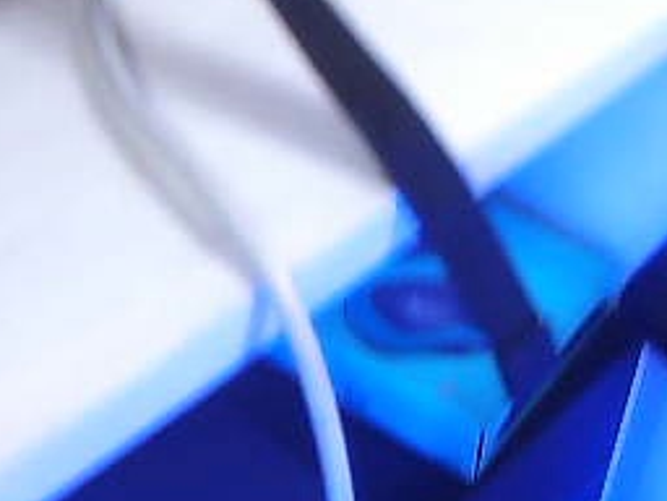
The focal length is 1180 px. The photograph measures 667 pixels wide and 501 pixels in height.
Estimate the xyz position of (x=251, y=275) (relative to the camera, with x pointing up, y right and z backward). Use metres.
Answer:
(-0.006, -0.021, -0.315)

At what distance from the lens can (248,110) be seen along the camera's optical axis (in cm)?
36.2

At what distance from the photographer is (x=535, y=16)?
40.5 cm

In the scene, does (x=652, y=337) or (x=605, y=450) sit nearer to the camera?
(x=652, y=337)

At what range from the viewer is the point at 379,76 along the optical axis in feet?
1.119

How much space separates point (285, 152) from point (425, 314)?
1.017 feet

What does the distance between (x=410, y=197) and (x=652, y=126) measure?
0.333m

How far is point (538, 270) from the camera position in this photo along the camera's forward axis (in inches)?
27.20

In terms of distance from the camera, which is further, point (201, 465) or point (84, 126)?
point (201, 465)

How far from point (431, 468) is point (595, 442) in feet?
0.606

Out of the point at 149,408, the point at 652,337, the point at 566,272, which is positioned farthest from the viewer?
the point at 566,272

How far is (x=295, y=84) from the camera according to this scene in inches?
14.68

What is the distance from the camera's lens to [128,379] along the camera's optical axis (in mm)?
292

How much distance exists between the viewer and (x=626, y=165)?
66.0 centimetres

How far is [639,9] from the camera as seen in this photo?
1.355 feet

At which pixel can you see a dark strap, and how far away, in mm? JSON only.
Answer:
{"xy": [350, 71], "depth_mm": 343}

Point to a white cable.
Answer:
(324, 424)

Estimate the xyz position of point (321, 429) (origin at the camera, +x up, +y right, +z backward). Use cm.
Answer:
(-4.6, -0.3, -30.6)

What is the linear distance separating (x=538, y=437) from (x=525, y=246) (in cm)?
11.6
